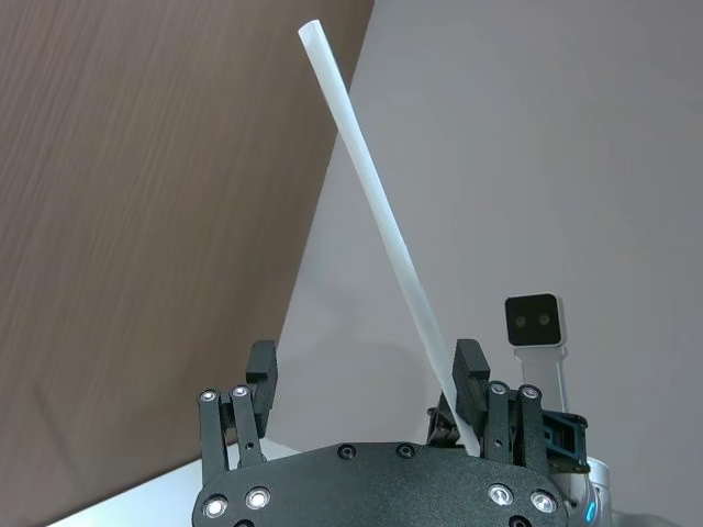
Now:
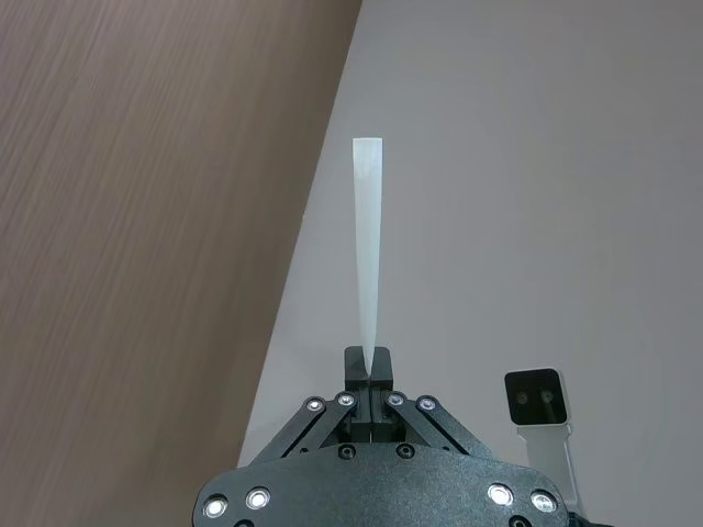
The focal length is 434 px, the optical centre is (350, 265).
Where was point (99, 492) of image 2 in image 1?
[138, 399]
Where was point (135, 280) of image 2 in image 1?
[166, 209]
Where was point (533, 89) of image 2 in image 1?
[574, 27]
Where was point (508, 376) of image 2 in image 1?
[508, 301]
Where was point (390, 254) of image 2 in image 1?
[415, 199]
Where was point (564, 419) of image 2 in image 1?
[558, 341]
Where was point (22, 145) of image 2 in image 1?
[60, 72]
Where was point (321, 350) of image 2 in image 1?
[344, 291]
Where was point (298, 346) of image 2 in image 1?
[322, 286]
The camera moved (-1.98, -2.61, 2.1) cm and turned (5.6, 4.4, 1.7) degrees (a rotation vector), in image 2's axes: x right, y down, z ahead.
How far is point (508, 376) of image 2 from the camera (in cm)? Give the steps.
In image 1: (508, 301)
Lens distortion: small
With the camera's turn undone = (508, 301) rotated by (-5.6, -4.4, -1.7) degrees = (474, 339)
Shift in y = 339 − 376 = -37 px
Pixels from centre = 339 − 265 = 74 px
Depth = (focal length × move down − pixels from centre × move ahead) ÷ shift = (434 × (-2.61) − 74 × 2.1) ÷ (-37) = (-1132.74 − 155.4) ÷ (-37) = -1288.14 ÷ (-37) = 34.8 cm
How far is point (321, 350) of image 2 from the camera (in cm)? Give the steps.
In image 1: (344, 291)
Lens distortion: small
With the camera's turn undone = (344, 291) rotated by (-5.6, -4.4, -1.7) degrees = (312, 335)
Shift in y = 335 − 350 = -15 px
Pixels from centre = 335 − 265 = 70 px
Depth = (focal length × move down − pixels from centre × move ahead) ÷ shift = (434 × (-2.61) − 70 × 2.1) ÷ (-15) = (-1132.74 − 147) ÷ (-15) = -1279.74 ÷ (-15) = 85.3 cm
